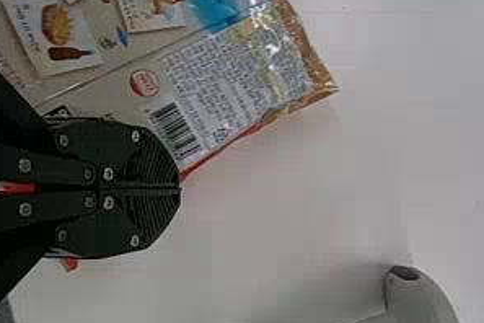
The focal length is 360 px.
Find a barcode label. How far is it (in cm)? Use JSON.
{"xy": [170, 123], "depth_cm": 20.0}
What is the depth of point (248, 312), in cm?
24.6
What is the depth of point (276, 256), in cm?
25.9
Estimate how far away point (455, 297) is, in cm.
32.8
